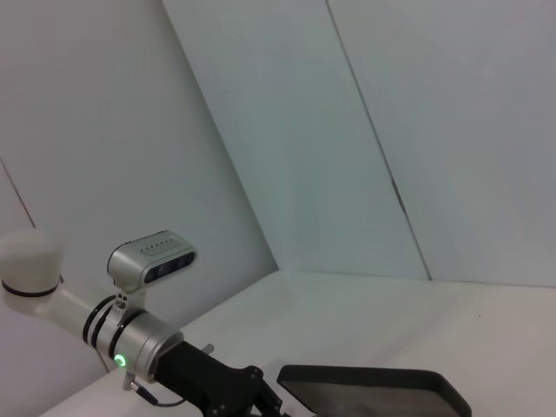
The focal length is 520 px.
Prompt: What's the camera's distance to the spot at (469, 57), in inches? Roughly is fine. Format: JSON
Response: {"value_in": 22}

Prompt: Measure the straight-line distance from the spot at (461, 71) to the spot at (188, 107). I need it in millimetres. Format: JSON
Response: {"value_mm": 580}

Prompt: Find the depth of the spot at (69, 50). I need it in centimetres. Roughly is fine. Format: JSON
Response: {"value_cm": 90}

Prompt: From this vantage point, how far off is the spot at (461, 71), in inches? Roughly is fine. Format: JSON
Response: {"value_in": 22}

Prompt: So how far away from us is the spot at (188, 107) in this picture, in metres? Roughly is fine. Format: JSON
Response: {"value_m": 1.01}

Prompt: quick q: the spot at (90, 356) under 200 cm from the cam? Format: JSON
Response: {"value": true}

